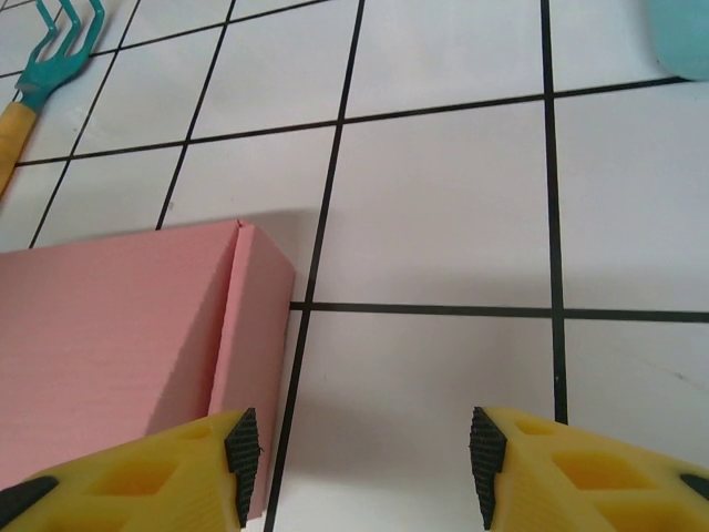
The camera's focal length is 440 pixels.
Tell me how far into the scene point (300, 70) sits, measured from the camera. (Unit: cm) 25.3
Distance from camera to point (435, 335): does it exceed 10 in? no
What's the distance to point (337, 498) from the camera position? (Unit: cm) 15.7
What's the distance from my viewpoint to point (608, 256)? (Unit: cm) 15.9
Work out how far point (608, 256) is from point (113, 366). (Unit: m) 0.178
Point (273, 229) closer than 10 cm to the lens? no
